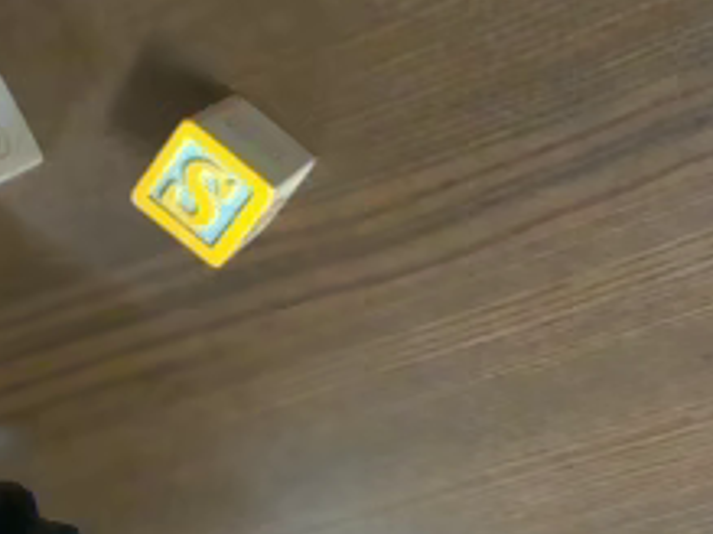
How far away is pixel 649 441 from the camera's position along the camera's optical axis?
313 mm

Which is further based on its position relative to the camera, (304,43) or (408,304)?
(408,304)

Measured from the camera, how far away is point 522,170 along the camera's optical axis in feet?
0.96

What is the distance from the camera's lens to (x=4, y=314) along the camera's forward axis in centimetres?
36.8

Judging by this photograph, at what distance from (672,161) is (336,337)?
11.7cm

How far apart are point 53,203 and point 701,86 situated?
0.20 m

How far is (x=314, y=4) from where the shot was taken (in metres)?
0.29

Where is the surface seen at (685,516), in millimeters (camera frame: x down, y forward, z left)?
(77, 319, -101)

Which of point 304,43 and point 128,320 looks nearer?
point 304,43

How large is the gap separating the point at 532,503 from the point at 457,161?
113 mm

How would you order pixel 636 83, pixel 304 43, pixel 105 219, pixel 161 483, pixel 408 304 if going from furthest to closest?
1. pixel 161 483
2. pixel 105 219
3. pixel 408 304
4. pixel 304 43
5. pixel 636 83

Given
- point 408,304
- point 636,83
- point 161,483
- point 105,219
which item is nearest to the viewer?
point 636,83

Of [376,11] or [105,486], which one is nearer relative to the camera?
[376,11]

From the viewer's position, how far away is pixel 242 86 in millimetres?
311

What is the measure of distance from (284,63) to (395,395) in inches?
4.20

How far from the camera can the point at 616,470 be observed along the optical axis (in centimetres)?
32.0

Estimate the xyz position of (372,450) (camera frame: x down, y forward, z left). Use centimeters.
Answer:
(5.7, 34.5, -0.7)

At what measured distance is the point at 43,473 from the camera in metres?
0.39

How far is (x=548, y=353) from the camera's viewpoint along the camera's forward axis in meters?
0.31

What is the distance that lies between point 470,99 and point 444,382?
89 mm

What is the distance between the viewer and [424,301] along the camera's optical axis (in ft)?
1.05

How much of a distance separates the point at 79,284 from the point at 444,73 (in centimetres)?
13.9

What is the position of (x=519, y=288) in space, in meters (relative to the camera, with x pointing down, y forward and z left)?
(0.006, 0.308, -0.048)
